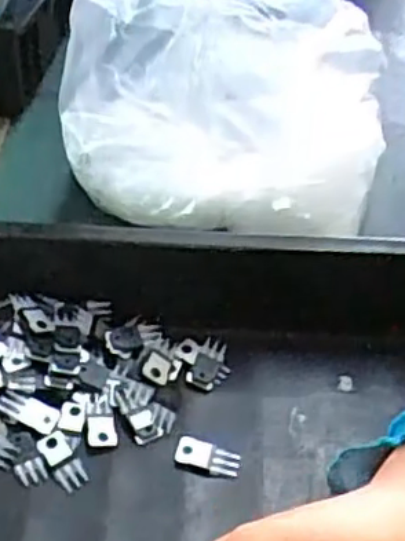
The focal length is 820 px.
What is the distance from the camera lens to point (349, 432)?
0.468 meters

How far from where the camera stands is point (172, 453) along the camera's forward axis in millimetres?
449

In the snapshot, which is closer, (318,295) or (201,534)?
(201,534)

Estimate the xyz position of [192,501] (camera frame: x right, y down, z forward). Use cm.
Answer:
(-0.5, 12.4, 43.2)

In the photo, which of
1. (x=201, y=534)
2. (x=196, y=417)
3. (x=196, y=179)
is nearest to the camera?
(x=201, y=534)

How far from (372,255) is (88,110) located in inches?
7.43

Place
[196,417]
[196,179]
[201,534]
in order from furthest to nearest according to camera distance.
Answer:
[196,179] → [196,417] → [201,534]

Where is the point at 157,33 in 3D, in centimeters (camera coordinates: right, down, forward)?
(-2.3, -12.2, 43.0)

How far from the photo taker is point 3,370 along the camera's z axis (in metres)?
0.460

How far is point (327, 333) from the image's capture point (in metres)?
0.512

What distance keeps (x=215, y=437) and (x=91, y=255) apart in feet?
0.414

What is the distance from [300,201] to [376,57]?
10.2 cm

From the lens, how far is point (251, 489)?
0.441 meters

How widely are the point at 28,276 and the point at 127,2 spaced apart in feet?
0.543

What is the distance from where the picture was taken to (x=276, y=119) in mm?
505

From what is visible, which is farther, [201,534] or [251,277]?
[251,277]

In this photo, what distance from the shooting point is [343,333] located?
1.679 ft

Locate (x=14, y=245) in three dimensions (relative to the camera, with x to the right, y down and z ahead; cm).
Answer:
(-10.9, -1.4, 47.3)

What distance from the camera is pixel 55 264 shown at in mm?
480

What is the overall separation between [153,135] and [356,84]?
149 millimetres

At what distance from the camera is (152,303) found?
49.8 cm

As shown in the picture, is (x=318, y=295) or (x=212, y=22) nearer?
(x=212, y=22)

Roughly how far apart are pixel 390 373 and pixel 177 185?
0.182 meters
